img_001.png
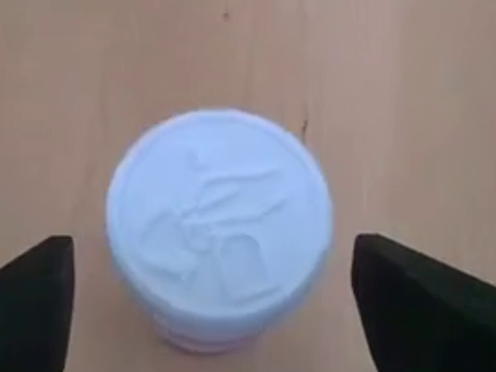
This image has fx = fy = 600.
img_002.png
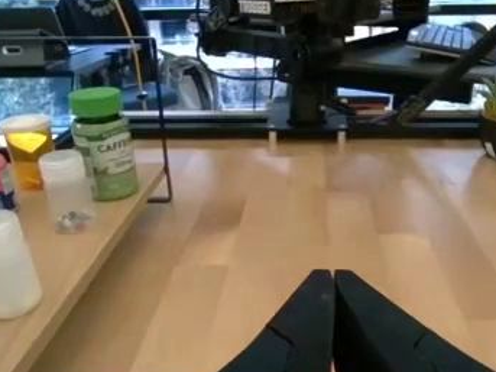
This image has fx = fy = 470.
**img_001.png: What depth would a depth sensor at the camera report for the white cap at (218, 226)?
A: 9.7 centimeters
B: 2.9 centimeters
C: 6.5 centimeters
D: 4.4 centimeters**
A

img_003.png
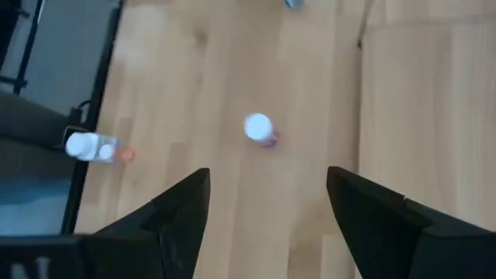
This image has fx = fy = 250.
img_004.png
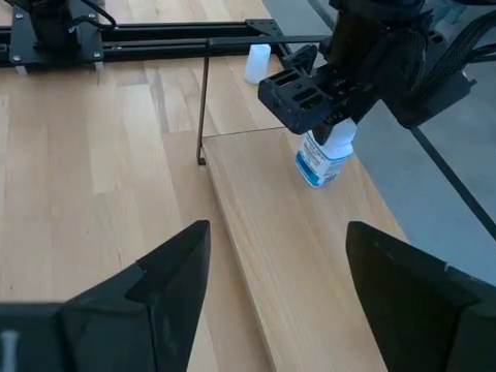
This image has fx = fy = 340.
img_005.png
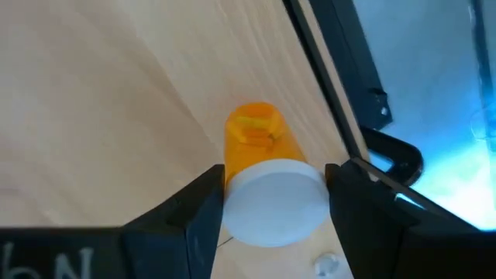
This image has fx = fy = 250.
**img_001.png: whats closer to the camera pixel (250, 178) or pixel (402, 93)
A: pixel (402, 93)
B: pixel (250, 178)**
B

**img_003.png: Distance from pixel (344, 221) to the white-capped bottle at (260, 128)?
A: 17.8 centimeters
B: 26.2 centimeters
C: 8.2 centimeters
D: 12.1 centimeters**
B

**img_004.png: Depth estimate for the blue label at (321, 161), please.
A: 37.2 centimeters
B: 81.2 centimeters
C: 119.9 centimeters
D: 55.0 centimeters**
A

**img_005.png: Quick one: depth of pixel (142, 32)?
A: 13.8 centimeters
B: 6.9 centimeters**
A

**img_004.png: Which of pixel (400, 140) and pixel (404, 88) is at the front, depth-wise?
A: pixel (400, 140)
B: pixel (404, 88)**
B

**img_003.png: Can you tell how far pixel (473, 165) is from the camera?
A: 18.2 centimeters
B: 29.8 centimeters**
B

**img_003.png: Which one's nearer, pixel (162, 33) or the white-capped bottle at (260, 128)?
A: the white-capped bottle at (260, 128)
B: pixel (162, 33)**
A

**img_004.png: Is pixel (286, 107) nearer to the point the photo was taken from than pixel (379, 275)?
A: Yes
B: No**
B

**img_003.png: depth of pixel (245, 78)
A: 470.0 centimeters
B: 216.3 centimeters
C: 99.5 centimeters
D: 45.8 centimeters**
D

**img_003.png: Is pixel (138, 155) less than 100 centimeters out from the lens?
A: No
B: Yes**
B

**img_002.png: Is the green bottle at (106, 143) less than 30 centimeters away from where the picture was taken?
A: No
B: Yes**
A

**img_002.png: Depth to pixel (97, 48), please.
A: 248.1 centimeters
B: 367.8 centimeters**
A

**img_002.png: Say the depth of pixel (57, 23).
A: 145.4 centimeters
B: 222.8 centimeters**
B

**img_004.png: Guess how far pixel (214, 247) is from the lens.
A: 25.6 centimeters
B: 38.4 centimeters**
B

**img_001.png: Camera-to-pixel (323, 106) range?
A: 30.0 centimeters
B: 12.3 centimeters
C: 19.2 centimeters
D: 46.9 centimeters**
C

